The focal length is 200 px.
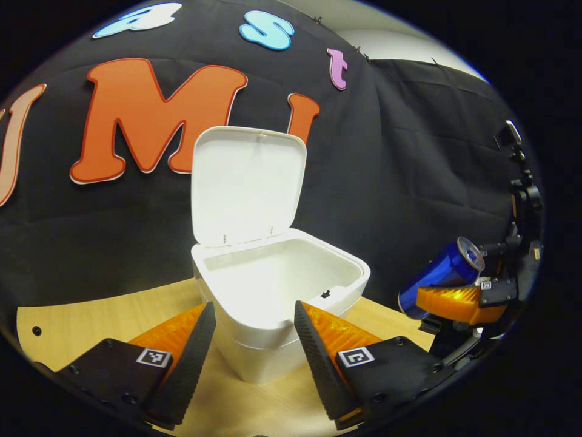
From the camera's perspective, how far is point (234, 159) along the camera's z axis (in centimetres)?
24.7

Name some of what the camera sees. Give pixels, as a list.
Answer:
- wooden desktop (96, 315)

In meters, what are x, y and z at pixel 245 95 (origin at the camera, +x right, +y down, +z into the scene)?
(-0.095, -0.356, 0.392)

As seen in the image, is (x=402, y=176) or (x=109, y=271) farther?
(x=402, y=176)

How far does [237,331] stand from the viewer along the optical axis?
144 millimetres

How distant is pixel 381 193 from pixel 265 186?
625 millimetres

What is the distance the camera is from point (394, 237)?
27.72 inches

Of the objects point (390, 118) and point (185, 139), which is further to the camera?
point (390, 118)

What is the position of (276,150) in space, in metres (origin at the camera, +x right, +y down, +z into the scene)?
(-0.018, -0.117, 0.277)

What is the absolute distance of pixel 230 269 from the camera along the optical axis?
0.936 ft

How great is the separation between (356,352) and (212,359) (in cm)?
39.0

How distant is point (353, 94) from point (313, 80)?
8.12 inches

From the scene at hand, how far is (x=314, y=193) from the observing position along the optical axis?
694mm

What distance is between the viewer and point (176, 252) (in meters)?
0.429

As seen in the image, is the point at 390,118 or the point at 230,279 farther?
the point at 390,118

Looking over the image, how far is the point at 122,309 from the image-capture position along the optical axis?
1.005ft

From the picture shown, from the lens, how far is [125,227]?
309mm

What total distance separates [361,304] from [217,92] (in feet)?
2.443
